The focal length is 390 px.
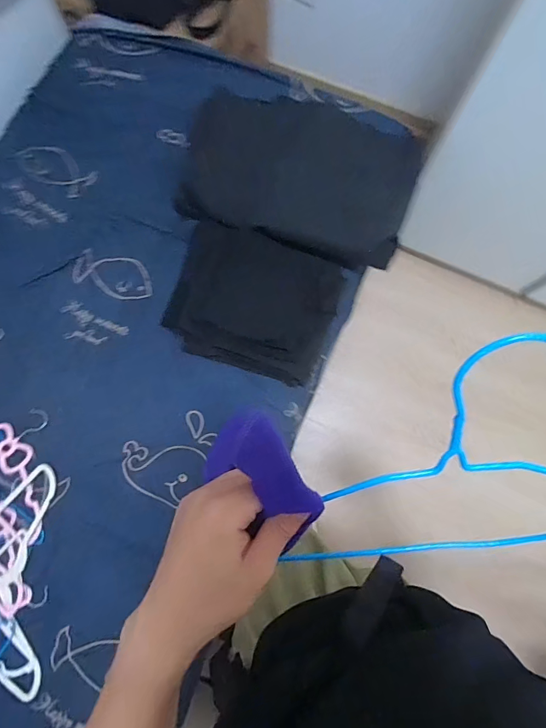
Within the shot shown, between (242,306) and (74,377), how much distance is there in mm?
414

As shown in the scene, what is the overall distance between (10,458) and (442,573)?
4.158 feet

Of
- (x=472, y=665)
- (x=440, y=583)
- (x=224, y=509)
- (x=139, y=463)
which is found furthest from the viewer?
(x=440, y=583)

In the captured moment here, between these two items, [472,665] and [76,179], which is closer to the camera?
[472,665]

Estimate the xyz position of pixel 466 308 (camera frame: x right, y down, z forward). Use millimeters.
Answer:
(694, -198, 1408)

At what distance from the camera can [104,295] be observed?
3.054 feet

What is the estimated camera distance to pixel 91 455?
0.855m

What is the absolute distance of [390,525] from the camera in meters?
1.268

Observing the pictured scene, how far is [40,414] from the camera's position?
86.9 centimetres

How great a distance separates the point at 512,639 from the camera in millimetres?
1168

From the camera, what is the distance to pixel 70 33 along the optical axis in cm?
104.2

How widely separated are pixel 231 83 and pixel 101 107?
1.108ft

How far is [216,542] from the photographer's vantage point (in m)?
0.257

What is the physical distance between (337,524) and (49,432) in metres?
0.896

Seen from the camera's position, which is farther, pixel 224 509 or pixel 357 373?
pixel 357 373

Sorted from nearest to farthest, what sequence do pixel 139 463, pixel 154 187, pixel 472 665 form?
pixel 472 665 → pixel 139 463 → pixel 154 187

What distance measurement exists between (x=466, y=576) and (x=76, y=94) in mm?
1773

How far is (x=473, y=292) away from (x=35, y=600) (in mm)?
1537

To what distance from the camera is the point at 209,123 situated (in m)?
0.890

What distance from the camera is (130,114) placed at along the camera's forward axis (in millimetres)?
992

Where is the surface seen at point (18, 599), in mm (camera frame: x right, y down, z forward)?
(-496, 459, 768)

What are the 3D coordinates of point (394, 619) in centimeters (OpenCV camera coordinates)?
(12.7, 26.9, 41.4)

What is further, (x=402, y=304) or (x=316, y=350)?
(x=402, y=304)
